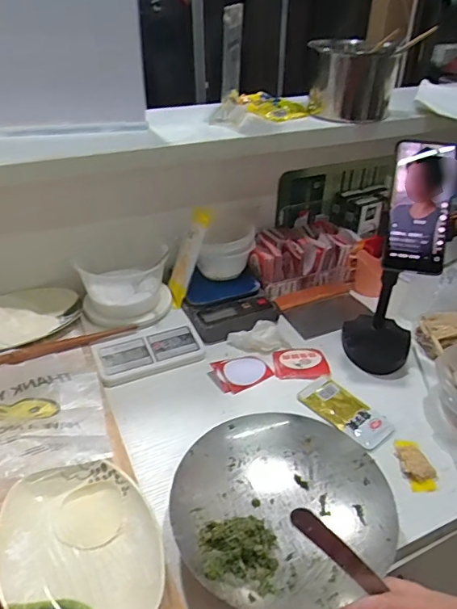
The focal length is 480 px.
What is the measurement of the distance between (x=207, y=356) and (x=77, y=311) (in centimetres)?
22.0

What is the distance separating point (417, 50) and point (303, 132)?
1.53m

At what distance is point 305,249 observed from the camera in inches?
33.18

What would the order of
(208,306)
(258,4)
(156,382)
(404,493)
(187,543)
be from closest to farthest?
(187,543)
(404,493)
(156,382)
(208,306)
(258,4)

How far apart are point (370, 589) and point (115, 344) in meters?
0.47

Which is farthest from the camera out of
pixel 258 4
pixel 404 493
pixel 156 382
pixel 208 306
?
pixel 258 4

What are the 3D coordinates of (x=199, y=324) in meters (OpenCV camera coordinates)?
(-0.045, 0.031, 0.762)

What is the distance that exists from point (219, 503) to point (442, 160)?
1.529ft

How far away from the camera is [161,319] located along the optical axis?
0.77 metres

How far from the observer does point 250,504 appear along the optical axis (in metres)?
0.52

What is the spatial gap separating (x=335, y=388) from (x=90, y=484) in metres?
0.35

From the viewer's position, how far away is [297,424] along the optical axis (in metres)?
0.57

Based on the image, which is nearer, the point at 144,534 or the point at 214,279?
the point at 144,534

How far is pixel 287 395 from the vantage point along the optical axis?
668 millimetres

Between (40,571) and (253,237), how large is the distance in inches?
21.67

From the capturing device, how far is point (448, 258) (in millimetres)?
1008

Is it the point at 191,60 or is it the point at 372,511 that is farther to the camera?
the point at 191,60

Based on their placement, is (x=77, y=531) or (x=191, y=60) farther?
(x=191, y=60)

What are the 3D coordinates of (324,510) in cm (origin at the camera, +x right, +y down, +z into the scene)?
(10.2, 22.1, 51.3)

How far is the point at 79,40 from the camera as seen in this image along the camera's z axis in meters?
0.66

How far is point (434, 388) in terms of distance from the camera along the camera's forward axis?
0.68 meters

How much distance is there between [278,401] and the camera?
661 millimetres

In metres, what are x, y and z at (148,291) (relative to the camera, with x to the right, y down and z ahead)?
(-0.127, -0.020, 0.758)
